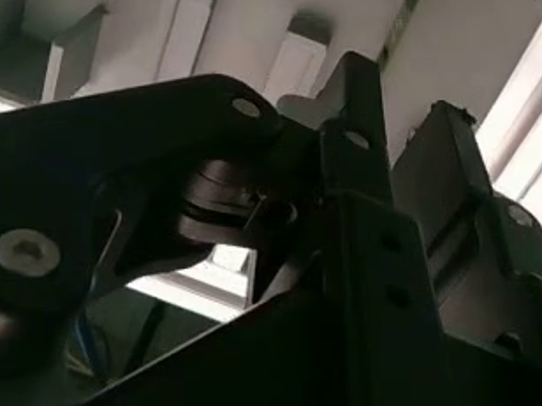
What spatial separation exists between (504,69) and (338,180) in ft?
0.62

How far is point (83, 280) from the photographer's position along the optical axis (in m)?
0.08

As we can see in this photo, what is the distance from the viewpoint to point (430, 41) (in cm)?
26.7

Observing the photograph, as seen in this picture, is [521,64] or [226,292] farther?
[226,292]

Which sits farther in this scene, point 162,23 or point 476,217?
point 162,23

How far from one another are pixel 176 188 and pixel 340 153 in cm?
2.6

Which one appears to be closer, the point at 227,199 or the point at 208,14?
the point at 227,199

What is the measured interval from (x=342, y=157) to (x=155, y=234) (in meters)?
0.03

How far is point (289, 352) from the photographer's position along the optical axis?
80 millimetres

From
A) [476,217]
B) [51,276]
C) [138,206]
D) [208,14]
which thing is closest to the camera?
[51,276]

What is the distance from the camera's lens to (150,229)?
0.354 feet

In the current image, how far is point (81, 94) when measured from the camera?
305 millimetres

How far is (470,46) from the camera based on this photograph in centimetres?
26.6

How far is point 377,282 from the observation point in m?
0.09

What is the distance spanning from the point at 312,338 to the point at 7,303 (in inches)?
1.30

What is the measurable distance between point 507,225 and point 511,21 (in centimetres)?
16.6

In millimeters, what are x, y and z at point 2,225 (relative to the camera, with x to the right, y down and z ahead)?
(-28, 2, 78)

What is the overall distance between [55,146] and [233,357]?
0.04 meters

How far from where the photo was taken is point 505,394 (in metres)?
0.09

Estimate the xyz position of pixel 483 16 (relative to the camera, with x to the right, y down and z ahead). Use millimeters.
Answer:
(82, -72, 258)

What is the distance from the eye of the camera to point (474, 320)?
10.9cm

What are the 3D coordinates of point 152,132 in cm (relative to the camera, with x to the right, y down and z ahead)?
(-1.7, -1.0, 10.1)

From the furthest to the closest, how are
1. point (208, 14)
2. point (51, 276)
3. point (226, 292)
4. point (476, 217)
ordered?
point (226, 292)
point (208, 14)
point (476, 217)
point (51, 276)
